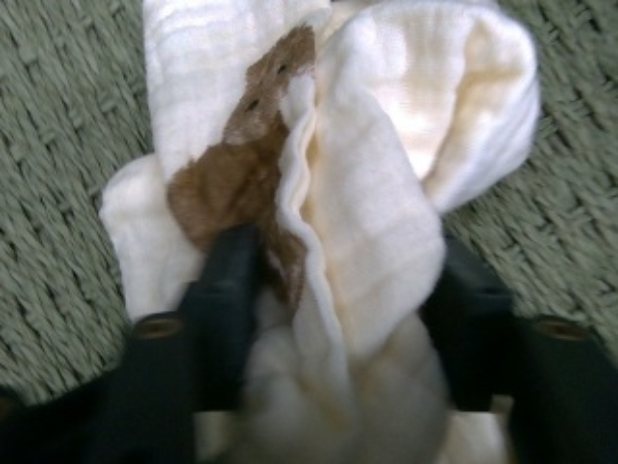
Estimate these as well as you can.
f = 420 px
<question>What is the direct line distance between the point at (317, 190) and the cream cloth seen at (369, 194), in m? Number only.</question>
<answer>0.012</answer>
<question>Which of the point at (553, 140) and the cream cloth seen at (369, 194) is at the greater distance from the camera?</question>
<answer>point at (553, 140)</answer>
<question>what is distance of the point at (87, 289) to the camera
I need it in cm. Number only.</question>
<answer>12.5</answer>
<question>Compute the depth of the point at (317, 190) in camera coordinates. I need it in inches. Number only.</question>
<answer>3.6</answer>
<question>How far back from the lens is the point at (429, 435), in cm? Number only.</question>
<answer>7.5</answer>
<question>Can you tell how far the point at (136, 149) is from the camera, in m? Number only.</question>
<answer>0.127</answer>
